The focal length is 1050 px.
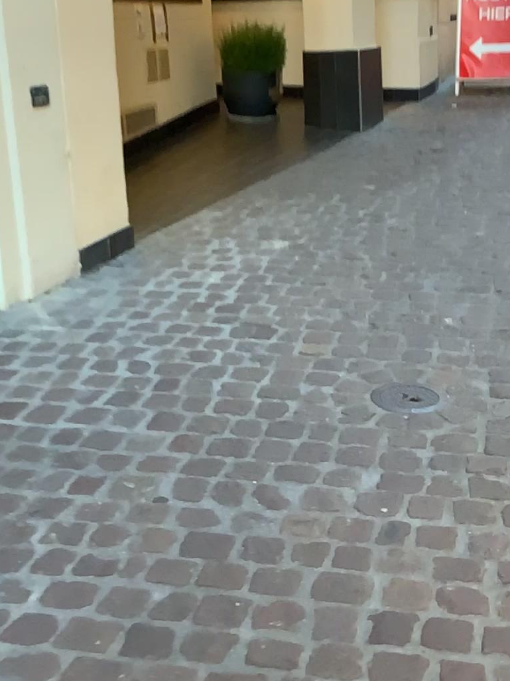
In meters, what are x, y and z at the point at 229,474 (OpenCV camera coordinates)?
(-0.06, 0.32, 2.56)

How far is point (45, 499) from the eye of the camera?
8.16 ft

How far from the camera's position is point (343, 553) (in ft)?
7.24

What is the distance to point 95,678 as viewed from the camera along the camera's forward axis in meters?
1.87

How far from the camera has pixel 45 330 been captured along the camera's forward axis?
356 centimetres

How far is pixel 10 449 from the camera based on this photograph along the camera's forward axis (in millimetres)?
2729

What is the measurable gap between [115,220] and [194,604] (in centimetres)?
259

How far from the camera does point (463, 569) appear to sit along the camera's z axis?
2.13 m

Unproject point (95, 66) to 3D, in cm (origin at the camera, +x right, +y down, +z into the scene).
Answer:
(-64, -109, 414)

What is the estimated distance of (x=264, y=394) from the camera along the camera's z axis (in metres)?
2.99

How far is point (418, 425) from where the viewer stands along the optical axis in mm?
2762

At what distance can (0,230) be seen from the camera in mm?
3704

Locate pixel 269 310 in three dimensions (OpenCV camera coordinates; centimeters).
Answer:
(5, -11, 367)
